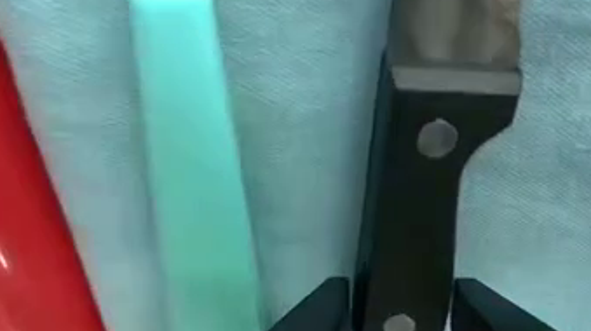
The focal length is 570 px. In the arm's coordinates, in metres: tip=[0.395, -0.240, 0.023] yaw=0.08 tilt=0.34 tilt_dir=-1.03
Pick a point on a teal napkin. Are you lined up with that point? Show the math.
Teal napkin: at (300, 100)
Going straight down, the gripper lands at: (408, 307)
Gap right in the picture ~ -0.017 m
Gap up in the picture ~ 0.041 m
Picture right, in the arm's axes = (cos(yaw), sin(yaw)) = (cos(0.08), sin(0.08)) = (0.997, 0.080)
Picture up, in the arm's axes = (-sin(yaw), cos(yaw)) = (-0.080, 0.997)
Move = gap right * picture right + gap up * picture up = -0.017 * (0.997, 0.080) + 0.041 * (-0.080, 0.997) = (-0.020, 0.040) m
New position = tip + move = (0.395, -0.240) + (-0.020, 0.040) = (0.375, -0.200) m
Length of the move = sqrt((-0.020)**2 + 0.040**2) = 0.045 m
Lined up (within 0.02 m)? 0.045 >= 0.02, so no
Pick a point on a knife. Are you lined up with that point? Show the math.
Knife: at (408, 256)
Going straight down, the gripper lands at: (408, 307)
Gap right in the picture ~ -0.002 m
Gap up in the picture ~ 0.018 m
Picture right, in the arm's axes = (cos(yaw), sin(yaw)) = (cos(0.08), sin(0.08)) = (0.997, 0.080)
Picture up, in the arm's axes = (-sin(yaw), cos(yaw)) = (-0.080, 0.997)
Move = gap right * picture right + gap up * picture up = -0.002 * (0.997, 0.080) + 0.018 * (-0.080, 0.997) = (-0.003, 0.018) m
New position = tip + move = (0.395, -0.240) + (-0.003, 0.018) = (0.392, -0.222) m
Length of the move = sqrt((-0.003)**2 + 0.018**2) = 0.018 m
Lined up (within 0.02 m)? 0.018 < 0.02, so yes
